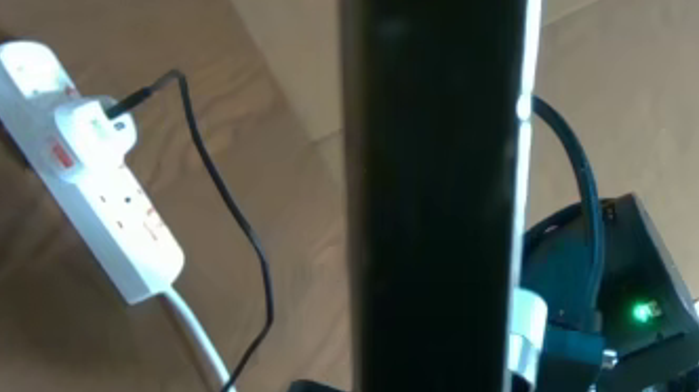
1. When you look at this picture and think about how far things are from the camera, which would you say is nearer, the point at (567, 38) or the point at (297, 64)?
point at (567, 38)
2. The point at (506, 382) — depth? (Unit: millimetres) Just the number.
60
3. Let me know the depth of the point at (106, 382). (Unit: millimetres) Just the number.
494
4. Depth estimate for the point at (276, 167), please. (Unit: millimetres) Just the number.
826
